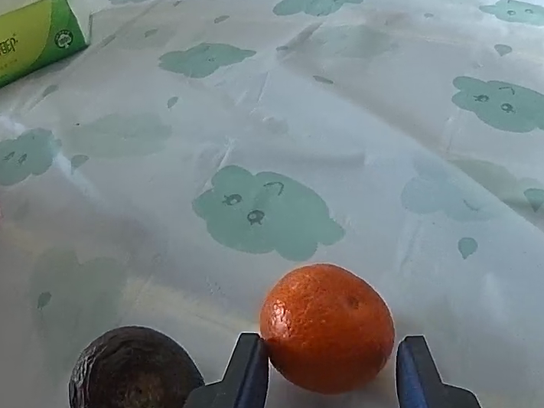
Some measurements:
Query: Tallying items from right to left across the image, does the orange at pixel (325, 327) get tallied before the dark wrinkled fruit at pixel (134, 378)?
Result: yes
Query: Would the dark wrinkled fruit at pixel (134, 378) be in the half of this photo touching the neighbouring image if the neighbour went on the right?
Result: no
